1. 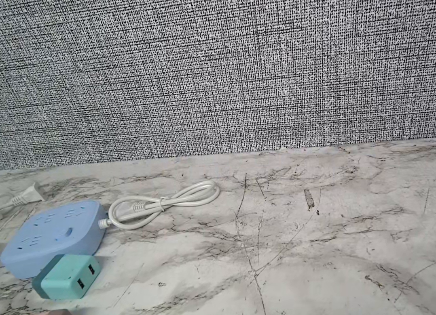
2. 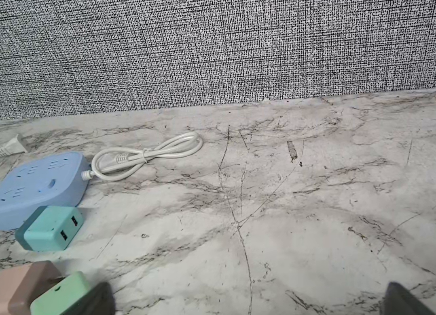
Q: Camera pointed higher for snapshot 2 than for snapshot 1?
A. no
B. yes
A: A. no
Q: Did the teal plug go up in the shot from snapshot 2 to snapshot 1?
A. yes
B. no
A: B. no
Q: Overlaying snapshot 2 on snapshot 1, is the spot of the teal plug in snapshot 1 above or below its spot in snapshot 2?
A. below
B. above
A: A. below
